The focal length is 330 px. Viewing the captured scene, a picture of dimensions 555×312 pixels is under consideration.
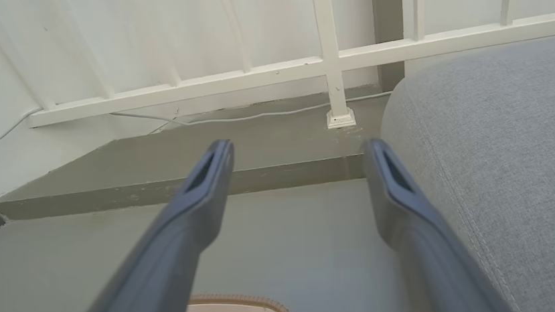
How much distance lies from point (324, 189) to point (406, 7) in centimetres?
53.3

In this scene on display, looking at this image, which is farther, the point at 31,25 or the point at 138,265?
the point at 31,25

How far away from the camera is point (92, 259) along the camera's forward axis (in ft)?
2.602

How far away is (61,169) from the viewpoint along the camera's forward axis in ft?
3.315

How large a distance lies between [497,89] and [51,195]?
1.035 meters

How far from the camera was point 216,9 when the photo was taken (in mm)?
923

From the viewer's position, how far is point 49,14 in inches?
33.12

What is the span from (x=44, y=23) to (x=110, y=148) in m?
0.395

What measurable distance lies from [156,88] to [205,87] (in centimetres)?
13.5

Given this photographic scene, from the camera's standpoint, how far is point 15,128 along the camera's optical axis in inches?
35.39

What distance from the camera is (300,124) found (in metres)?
0.889

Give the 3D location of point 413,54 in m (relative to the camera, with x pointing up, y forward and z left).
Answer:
(0.228, 0.716, -0.309)

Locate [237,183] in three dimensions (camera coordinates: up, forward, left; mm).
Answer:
(-65, 814, 96)

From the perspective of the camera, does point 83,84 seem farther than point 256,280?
Yes

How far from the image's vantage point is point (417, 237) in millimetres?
74

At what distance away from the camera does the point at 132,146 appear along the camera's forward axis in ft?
3.341

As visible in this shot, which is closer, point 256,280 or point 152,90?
point 256,280

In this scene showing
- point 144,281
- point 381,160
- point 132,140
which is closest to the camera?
point 144,281

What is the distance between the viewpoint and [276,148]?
828mm

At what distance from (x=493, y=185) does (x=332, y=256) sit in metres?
0.413

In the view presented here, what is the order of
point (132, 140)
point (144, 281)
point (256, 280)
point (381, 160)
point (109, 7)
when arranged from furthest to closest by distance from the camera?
point (132, 140) > point (109, 7) > point (256, 280) > point (381, 160) > point (144, 281)

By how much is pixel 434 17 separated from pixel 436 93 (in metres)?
0.593

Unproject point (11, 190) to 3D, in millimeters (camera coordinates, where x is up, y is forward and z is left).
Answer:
(-100, 963, 769)
